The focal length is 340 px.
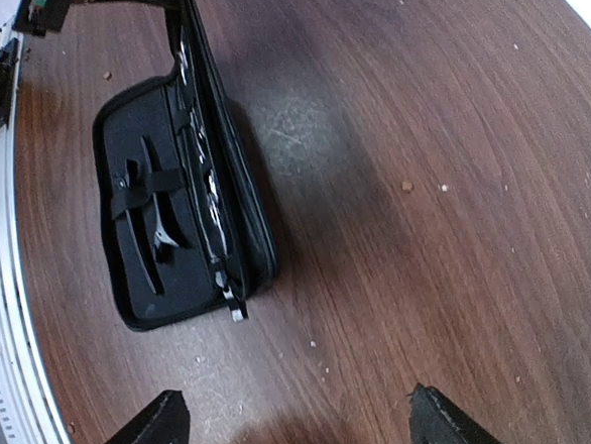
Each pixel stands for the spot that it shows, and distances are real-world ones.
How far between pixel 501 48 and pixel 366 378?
318 mm

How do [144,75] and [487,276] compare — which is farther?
[144,75]

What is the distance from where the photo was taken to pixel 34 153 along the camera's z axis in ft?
1.061

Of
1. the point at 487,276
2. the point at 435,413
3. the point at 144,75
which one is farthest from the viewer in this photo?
the point at 144,75

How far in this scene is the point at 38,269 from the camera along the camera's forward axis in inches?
11.33

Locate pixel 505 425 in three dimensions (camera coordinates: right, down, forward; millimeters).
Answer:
(162, 155, 196)

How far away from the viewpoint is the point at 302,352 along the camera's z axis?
234 millimetres

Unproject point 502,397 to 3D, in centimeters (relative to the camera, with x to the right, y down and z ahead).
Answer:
(15.7, 13.1, 20.2)

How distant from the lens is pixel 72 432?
0.243 m

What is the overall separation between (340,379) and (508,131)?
0.789ft

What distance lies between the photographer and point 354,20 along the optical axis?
288 millimetres

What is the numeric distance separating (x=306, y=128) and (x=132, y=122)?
167mm

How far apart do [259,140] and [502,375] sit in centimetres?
26.7

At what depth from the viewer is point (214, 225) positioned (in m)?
0.244

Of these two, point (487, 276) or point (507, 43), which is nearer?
point (487, 276)

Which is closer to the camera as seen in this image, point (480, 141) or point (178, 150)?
point (480, 141)

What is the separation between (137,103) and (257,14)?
15.1 cm

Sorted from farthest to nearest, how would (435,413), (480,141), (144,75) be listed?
(144,75) → (480,141) → (435,413)

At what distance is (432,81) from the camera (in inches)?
10.35

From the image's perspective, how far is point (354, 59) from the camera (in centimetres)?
27.8

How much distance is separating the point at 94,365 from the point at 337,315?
224mm

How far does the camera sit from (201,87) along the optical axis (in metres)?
0.174

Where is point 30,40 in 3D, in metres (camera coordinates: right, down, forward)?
(-0.435, -0.301, 0.390)
